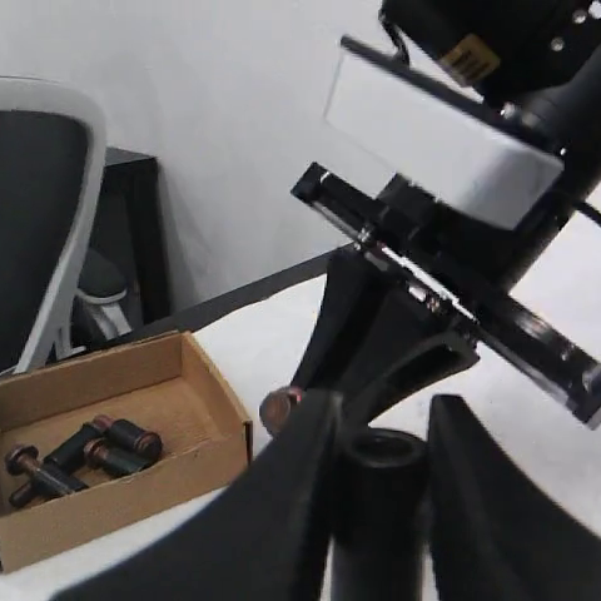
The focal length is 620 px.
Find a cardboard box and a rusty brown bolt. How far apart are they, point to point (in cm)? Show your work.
Cardboard box: at (162, 382), depth ≈ 52.5 cm
Rusty brown bolt: at (281, 401), depth ≈ 23.8 cm
Difference across the image ≈ 14.9 cm
Depth difference = 52.5 - 23.8 = 28.7 cm
Distance = sqrt(difference across the image^2 + depth difference^2) = sqrt(14.9^2 + 28.7^2) = 32.3 cm
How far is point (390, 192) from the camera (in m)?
0.239
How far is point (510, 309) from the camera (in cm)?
22.1
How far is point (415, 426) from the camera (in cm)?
45.4
